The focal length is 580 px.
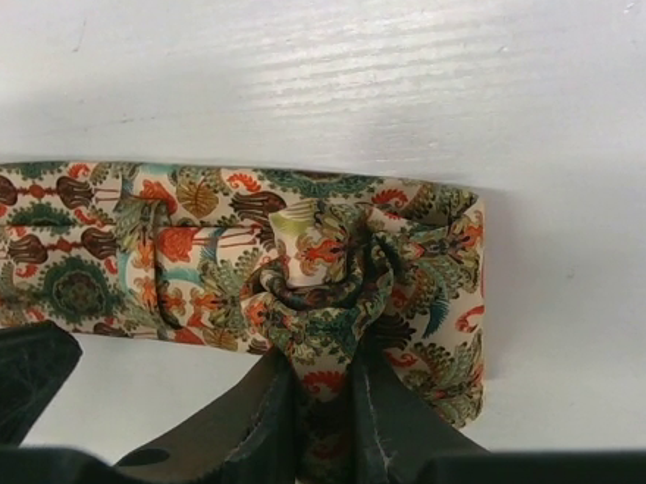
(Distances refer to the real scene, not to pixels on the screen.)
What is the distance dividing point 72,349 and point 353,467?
0.10 meters

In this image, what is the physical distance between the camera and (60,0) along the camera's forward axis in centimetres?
18.9

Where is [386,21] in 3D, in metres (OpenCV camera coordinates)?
(0.016, -0.057, 0.151)

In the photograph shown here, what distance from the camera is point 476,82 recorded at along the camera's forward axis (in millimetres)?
146

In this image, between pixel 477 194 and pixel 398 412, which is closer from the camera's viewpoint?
pixel 398 412

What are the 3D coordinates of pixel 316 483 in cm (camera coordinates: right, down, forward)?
(-0.1, 5.3, 12.5)

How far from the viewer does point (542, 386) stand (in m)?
0.16

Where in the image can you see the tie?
(96, 232)

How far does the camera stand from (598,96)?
13.6 centimetres

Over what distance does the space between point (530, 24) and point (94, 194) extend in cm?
14.5

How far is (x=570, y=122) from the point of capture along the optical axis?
5.51 inches

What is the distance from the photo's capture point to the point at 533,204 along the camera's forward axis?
14.9 cm

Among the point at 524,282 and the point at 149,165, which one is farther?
the point at 149,165

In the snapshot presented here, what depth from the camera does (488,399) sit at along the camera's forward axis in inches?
6.69

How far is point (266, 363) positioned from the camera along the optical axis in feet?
0.39

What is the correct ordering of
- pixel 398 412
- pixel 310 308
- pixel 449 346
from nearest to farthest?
pixel 398 412, pixel 310 308, pixel 449 346

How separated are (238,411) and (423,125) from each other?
0.308 feet

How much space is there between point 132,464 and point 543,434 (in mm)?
134
